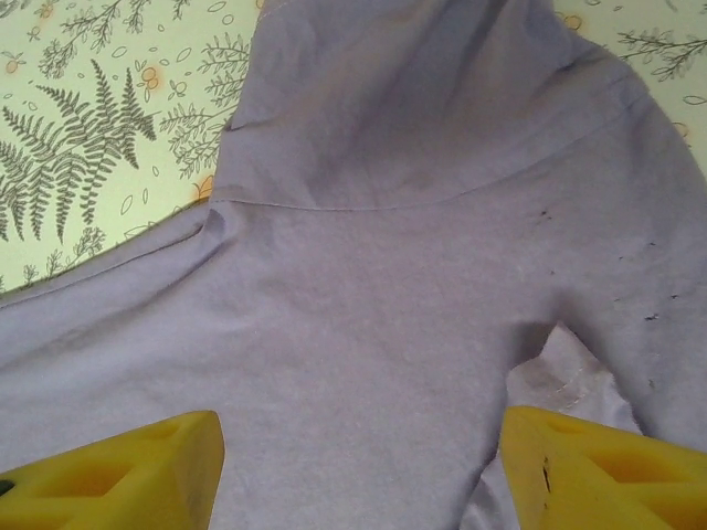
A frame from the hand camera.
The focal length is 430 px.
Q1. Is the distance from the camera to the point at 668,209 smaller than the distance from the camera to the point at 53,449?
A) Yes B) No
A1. A) Yes

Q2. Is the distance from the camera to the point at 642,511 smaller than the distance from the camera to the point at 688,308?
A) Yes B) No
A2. A) Yes

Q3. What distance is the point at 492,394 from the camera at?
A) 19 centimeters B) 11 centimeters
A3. A) 19 centimeters

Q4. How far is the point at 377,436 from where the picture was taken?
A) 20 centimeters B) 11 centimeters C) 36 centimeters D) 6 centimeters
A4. A) 20 centimeters

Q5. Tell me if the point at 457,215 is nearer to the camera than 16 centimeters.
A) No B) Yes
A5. A) No

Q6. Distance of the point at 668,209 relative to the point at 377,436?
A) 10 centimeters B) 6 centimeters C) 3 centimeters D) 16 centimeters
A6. D) 16 centimeters

